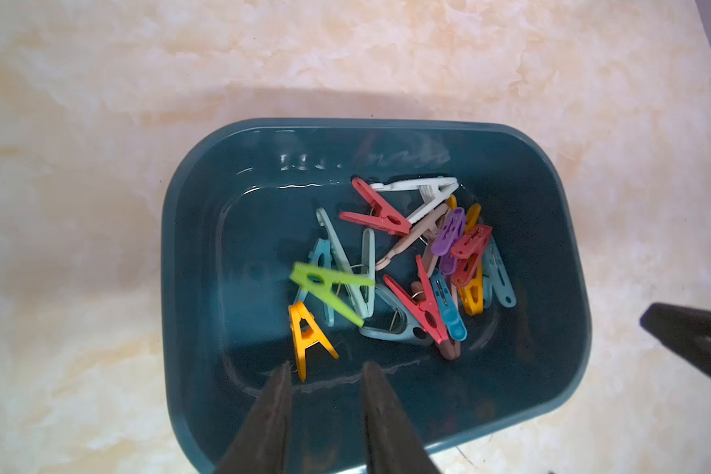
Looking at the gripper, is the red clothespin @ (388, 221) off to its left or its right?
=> Right
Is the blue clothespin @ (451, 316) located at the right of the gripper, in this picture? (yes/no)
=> Yes
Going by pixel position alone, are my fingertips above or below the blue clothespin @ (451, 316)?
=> Below
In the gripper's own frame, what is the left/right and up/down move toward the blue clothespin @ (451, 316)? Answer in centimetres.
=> Right: 9.3 centimetres, down: 5.2 centimetres
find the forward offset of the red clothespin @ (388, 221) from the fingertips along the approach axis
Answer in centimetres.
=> Approximately 12.3 centimetres
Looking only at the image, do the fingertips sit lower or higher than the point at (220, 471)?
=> Higher
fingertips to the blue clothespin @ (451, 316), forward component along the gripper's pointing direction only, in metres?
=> Approximately 0.085 metres
